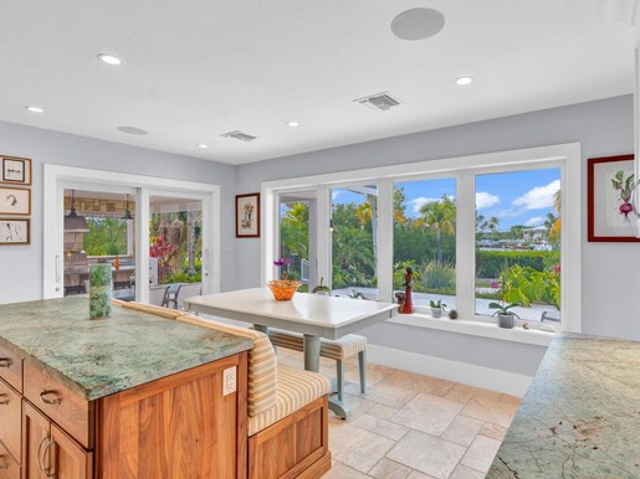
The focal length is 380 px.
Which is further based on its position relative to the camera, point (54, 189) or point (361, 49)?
point (54, 189)

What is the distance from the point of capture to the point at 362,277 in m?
4.21

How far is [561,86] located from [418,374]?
8.81 ft

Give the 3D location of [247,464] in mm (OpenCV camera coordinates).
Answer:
(-312, 994, 1691)

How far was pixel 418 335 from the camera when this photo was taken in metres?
3.61

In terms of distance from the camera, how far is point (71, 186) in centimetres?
399

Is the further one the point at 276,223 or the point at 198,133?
the point at 276,223

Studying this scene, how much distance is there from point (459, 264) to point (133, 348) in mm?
2786

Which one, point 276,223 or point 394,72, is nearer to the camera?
point 394,72

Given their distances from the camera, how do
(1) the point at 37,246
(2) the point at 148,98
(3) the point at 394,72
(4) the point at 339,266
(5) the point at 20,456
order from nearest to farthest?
(5) the point at 20,456 → (3) the point at 394,72 → (2) the point at 148,98 → (1) the point at 37,246 → (4) the point at 339,266

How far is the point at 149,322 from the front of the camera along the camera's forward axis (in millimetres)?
1965

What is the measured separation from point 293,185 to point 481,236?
2295mm

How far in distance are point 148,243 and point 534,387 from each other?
4.37 meters

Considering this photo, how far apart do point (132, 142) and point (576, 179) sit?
418 centimetres

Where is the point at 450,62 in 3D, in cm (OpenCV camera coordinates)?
(76, -103, 214)

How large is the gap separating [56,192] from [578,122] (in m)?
4.65

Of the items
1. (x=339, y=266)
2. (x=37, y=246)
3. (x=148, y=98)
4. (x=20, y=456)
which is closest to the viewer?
(x=20, y=456)

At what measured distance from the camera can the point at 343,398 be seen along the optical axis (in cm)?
304

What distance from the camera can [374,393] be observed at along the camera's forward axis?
3157 mm

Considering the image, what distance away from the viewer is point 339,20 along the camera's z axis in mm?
1767

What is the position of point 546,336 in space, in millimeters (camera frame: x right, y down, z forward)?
(1788, 769, 2856)

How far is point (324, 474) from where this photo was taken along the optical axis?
2.14m

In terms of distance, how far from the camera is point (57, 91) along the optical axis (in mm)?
2722
